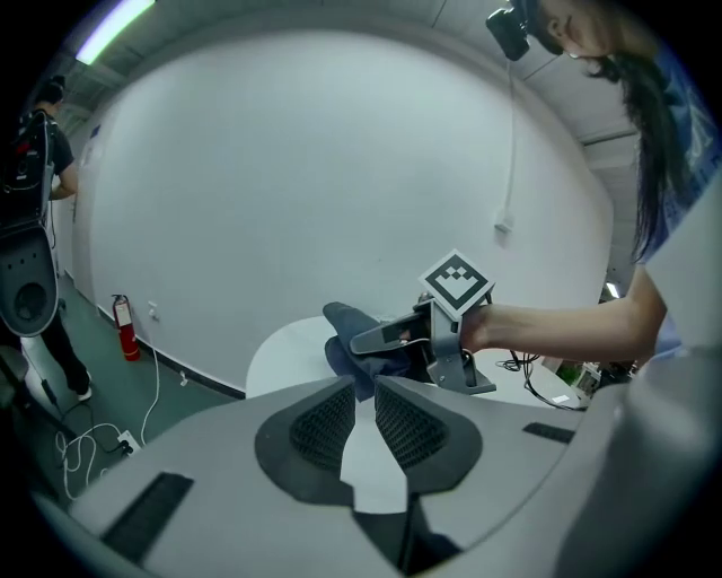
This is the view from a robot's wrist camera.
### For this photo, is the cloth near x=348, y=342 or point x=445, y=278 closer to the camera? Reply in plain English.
Point x=445, y=278 is closer.

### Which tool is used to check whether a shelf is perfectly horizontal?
A spirit level

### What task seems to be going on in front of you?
Handling a dark cloth, perhaps folding it

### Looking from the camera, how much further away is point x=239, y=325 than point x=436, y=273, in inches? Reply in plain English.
The gap is 20 in.

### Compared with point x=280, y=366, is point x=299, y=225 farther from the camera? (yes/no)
yes

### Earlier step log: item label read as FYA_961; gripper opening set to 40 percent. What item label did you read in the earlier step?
FYA_961

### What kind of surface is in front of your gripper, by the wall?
A white table with a rounded edge

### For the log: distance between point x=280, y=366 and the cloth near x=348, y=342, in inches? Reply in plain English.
Approximately 7 in.

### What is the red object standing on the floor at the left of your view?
A fire extinguisher

